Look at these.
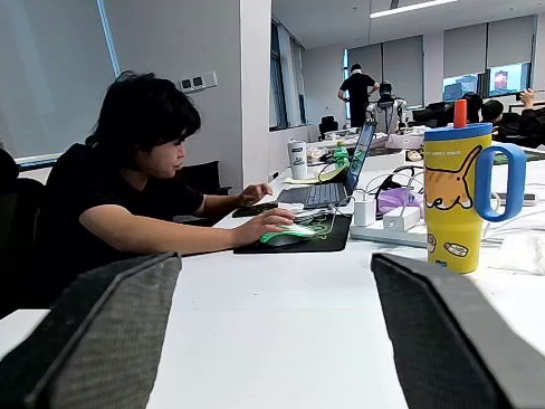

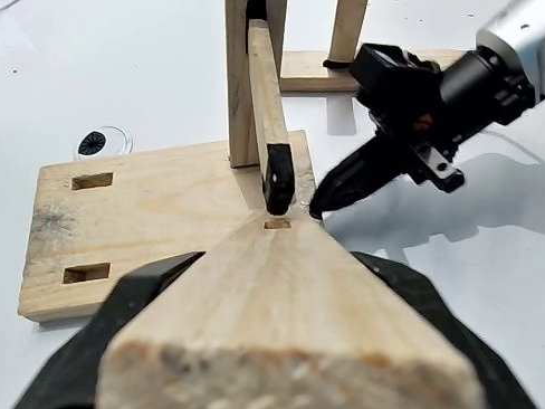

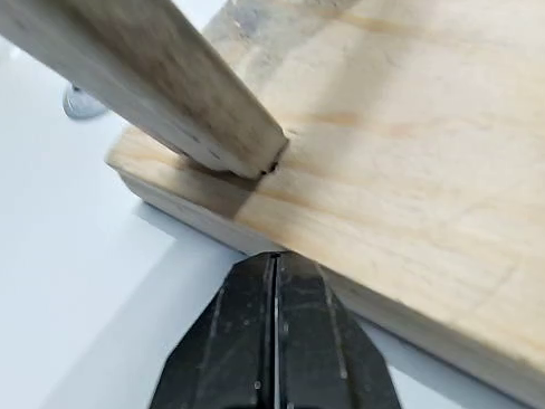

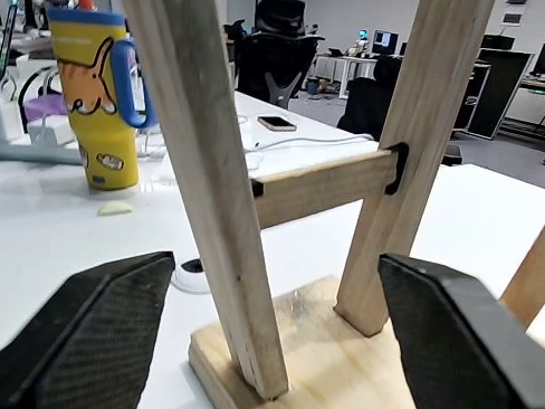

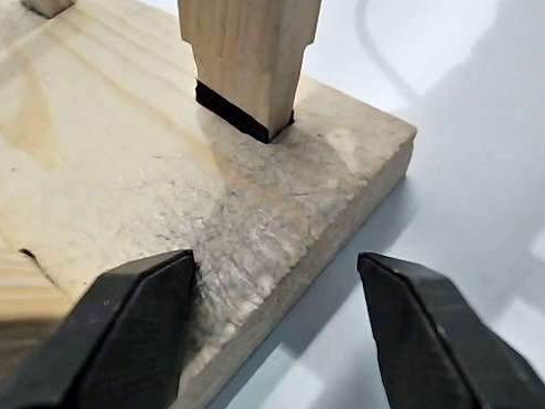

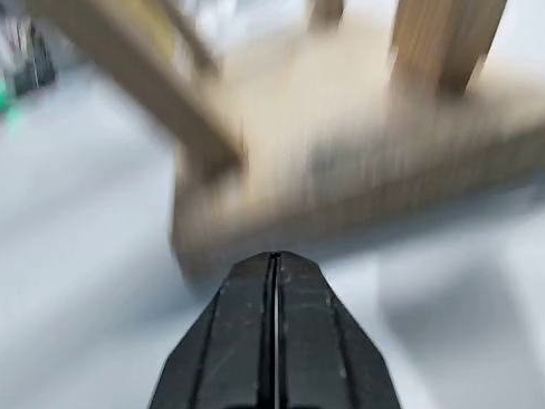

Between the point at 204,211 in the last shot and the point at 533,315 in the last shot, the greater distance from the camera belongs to the point at 204,211 in the last shot.
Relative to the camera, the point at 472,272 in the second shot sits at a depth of ten inches.
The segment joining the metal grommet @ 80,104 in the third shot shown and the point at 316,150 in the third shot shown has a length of seven inches.
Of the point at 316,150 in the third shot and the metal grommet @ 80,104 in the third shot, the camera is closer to the point at 316,150 in the third shot.
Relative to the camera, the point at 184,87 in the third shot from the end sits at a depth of four inches.
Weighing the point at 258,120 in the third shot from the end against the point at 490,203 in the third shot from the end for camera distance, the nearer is the point at 490,203 in the third shot from the end.
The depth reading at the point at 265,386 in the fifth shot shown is four inches.
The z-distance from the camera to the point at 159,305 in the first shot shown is three inches.
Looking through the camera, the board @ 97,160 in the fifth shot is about five inches away.
